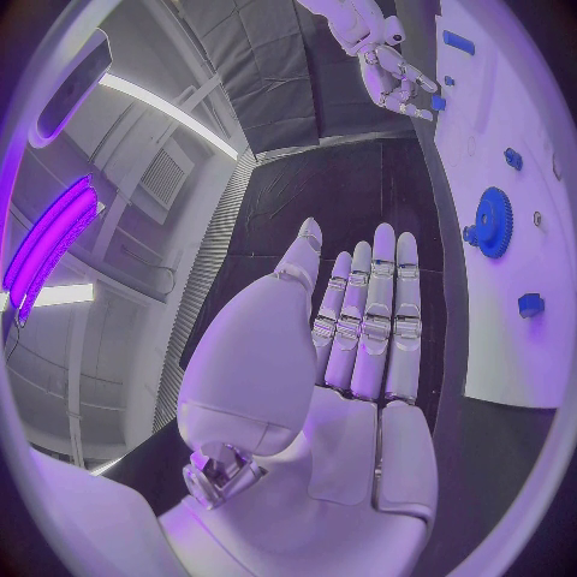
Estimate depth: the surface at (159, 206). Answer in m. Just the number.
1.603
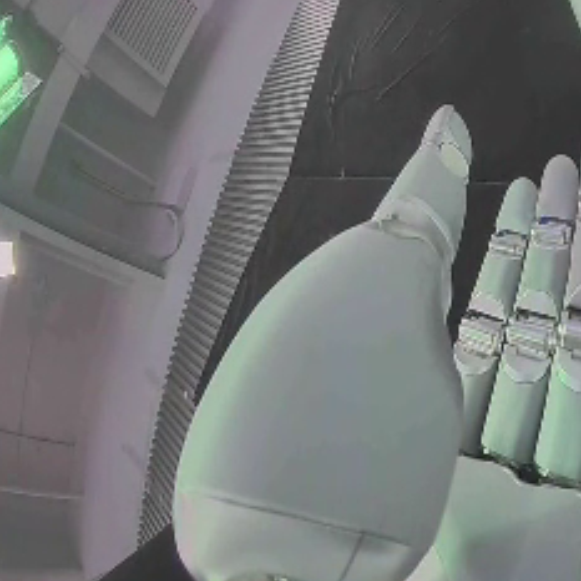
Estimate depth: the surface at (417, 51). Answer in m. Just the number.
0.930
